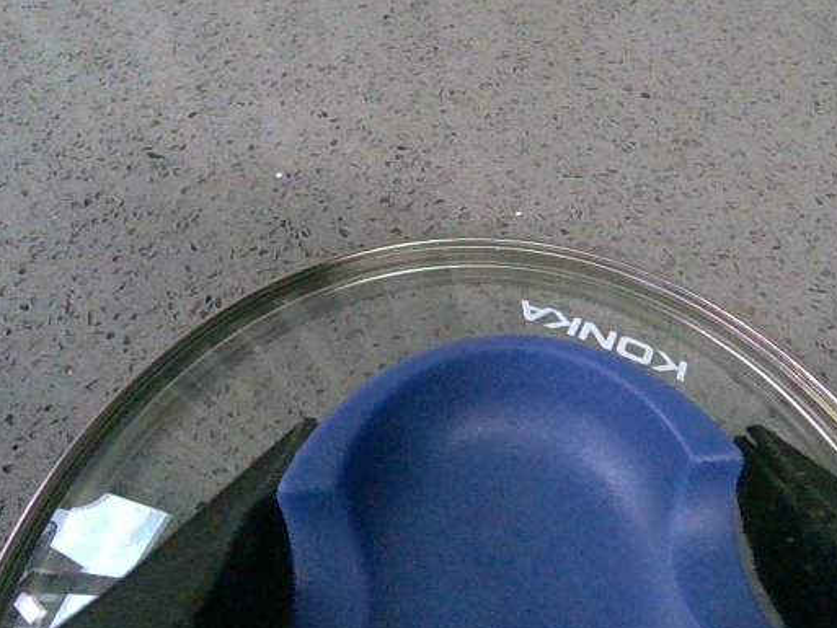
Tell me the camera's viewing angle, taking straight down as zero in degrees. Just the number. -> 36
